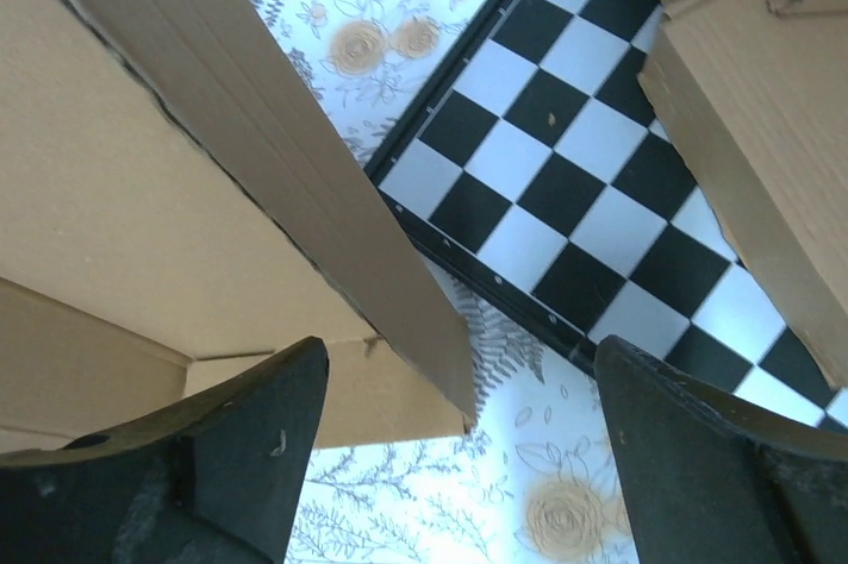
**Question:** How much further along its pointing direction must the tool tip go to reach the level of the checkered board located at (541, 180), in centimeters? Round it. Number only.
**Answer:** 14

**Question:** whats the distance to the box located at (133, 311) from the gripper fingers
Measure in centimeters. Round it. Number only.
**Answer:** 20

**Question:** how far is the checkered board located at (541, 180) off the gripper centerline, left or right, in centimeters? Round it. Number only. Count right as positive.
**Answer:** 4

